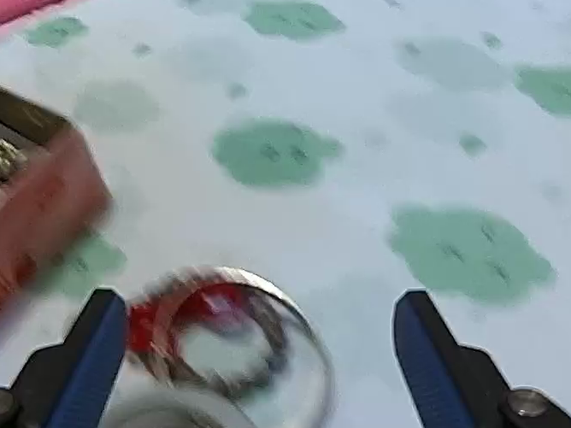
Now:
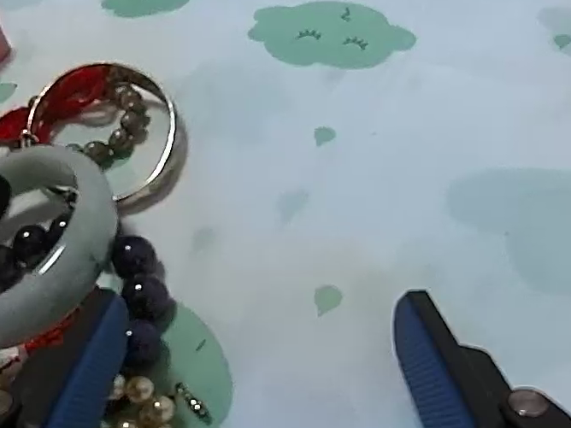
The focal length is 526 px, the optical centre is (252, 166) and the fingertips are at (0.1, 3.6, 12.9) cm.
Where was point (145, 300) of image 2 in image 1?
out of view
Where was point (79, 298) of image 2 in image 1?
out of view
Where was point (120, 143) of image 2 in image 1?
[262, 378]
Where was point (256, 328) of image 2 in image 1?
out of view
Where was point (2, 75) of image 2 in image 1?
[104, 232]
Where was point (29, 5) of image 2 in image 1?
[126, 131]
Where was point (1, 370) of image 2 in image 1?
out of view
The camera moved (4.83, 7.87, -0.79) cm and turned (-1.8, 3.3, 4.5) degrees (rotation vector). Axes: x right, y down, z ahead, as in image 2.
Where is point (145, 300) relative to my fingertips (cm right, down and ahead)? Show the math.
In image 1: out of view, so can't triangulate
Depth ≈ 13.8 cm
Right of the camera ≈ -2.9 cm
Down from the camera ≈ 3.7 cm
Offset = (right, down, depth) - fingertips = (-2.9, 3.7, 13.8) - (0.1, 3.6, 12.9) = (-3.0, 0.1, 0.9) cm
Between the fingers? maybe
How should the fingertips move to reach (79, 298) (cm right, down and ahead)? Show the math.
In image 1: out of view, so can't triangulate
Depth ≈ 13.1 cm
Right of the camera ≈ -4.6 cm
Down from the camera ≈ 3.5 cm
Offset = (right, down, depth) - fingertips = (-4.6, 3.5, 13.1) - (0.1, 3.6, 12.9) = (-4.7, -0.1, 0.2) cm
Between the fingers? maybe
